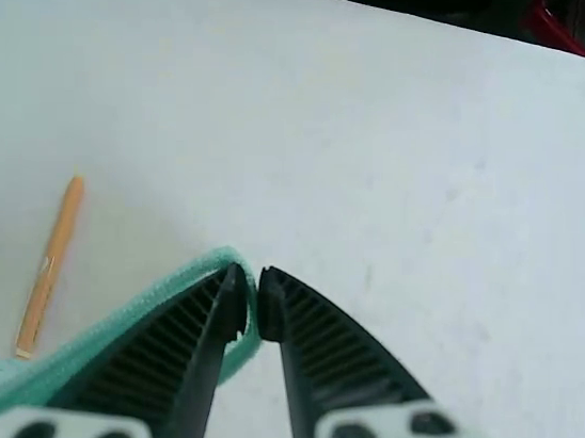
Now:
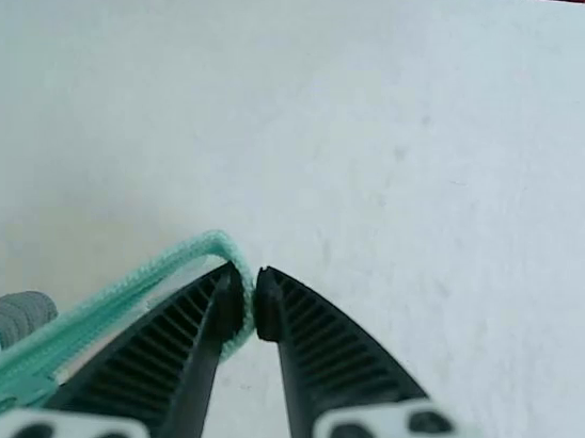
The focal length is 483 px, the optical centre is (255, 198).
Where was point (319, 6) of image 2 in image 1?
[387, 45]
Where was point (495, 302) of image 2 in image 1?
[531, 351]
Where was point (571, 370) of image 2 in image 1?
out of view
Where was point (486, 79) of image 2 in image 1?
[542, 134]
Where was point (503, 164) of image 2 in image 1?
[551, 218]
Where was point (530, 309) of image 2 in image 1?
[564, 363]
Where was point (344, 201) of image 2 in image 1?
[391, 233]
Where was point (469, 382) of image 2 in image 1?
[497, 426]
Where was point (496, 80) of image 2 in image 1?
[552, 136]
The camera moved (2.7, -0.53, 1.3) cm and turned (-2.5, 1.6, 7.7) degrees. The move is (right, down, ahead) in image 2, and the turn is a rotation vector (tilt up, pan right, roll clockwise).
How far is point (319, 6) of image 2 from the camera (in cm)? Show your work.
Same point in image 1: (387, 45)
Lens distortion: small
Corrected for the turn = (387, 45) rotated by (2.5, -1.6, -7.7) degrees = (351, 7)
Disparity in x = 351 - 319 = 32 px
Pixels from centre = 351 - 255 = 96 px
Depth = (focal length * move right - pixels from centre * move ahead) / disparity = (483 * 2.7 - 96 * 1.3) / 32 = (1304.1 - 124.8) / 32 = 1179.3 / 32 = 36.9 cm
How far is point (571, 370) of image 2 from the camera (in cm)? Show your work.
Same point in image 1: out of view, so can't triangulate
Depth ~ 29.6 cm
